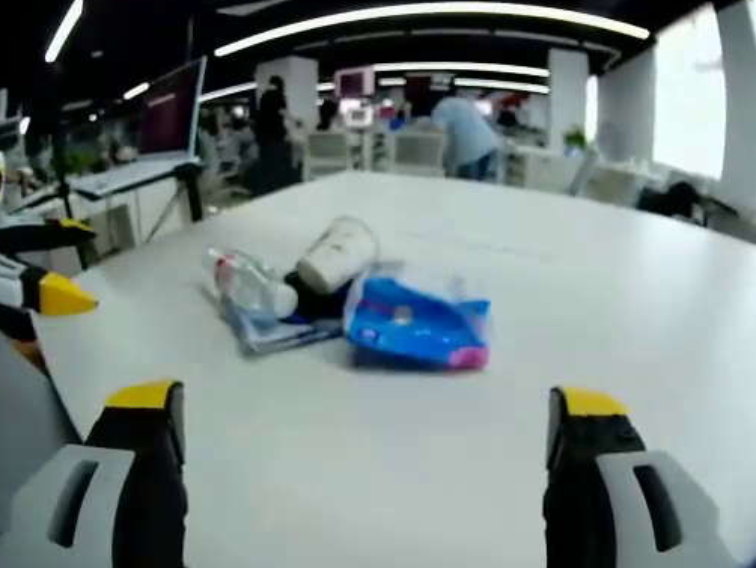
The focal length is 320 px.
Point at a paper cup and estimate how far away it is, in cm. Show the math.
Position in the image: (344, 250)
Edge pixels: (308, 286), (367, 227)
Size in the image = sqrt((367 - 308)^2 + (286 - 227)^2) = 83 px
Real size ≈ 9.5 cm
Distance from the camera = focal length * real size / size in the image = 320 * 9.5 / 83 = 36.6 cm
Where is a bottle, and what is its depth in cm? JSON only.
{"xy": [247, 280], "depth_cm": 32.6}
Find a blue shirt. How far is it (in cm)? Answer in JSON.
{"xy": [472, 140], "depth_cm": 245.7}
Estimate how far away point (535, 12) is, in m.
2.787
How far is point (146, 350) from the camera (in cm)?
27.3
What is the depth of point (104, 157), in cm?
352.7
